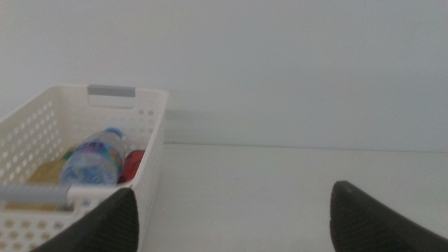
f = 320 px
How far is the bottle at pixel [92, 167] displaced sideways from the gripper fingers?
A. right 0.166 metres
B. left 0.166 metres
B
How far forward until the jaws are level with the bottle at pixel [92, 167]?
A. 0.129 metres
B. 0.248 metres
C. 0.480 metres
B
